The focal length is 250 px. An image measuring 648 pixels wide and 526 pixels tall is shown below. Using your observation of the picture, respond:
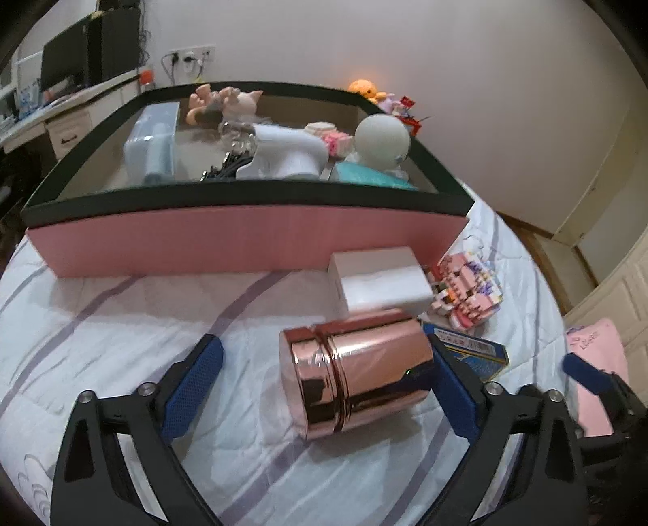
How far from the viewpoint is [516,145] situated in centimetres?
121.8

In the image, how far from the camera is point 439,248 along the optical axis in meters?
0.152

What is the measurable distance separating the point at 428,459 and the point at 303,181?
144mm

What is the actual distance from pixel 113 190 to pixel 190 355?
0.079 m

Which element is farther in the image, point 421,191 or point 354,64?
point 354,64

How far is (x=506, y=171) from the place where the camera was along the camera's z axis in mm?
1407

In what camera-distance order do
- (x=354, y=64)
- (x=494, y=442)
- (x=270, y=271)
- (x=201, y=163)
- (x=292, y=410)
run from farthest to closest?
(x=354, y=64) > (x=201, y=163) > (x=270, y=271) > (x=292, y=410) > (x=494, y=442)

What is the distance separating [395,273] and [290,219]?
0.203ft

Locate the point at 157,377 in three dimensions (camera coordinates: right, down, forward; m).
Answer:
(-0.074, 0.051, 0.089)

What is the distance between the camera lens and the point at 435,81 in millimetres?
971

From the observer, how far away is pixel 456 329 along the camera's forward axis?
0.133m

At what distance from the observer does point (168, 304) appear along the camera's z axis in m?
0.114

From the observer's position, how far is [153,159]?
11.1cm

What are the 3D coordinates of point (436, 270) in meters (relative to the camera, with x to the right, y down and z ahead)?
(0.078, 0.003, 0.152)

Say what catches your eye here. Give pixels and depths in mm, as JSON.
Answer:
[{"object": "bed", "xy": [121, 323], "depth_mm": 99}, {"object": "rose-gold canister", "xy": [357, 372], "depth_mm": 76}, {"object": "pink storage box", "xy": [242, 239], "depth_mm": 116}]

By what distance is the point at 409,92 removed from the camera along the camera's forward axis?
1.045m

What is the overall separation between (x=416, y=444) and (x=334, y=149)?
0.223 m

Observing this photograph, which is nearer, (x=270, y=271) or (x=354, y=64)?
(x=270, y=271)
